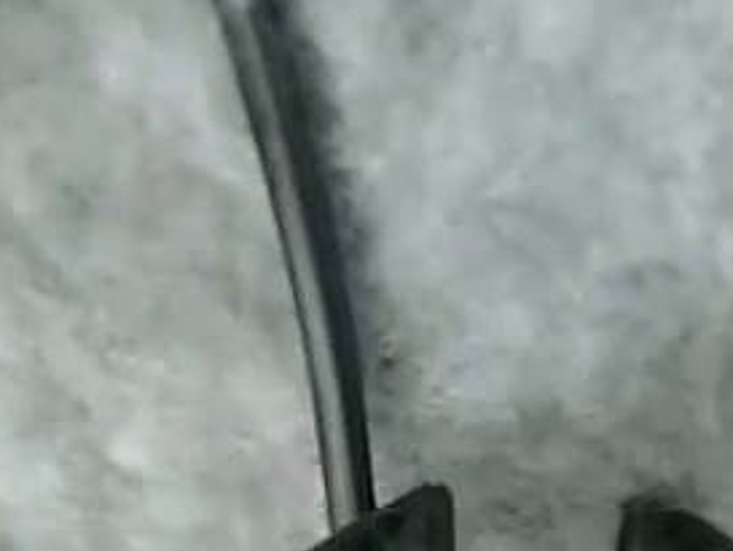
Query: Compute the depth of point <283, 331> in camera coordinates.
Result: Relative to the camera, point <283, 331> sits at a depth of 12.0 centimeters.
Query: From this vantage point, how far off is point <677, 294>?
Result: Looking through the camera, point <677, 294> is about 10.5 centimeters away.
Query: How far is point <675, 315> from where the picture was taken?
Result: Point <675, 315> has a depth from the camera of 10.7 centimeters.
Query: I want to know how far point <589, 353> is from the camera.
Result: The photo places point <589, 353> at a depth of 11.1 centimeters.
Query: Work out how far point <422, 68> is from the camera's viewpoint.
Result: Along the camera's viewing axis, point <422, 68> is 10.3 centimeters out.
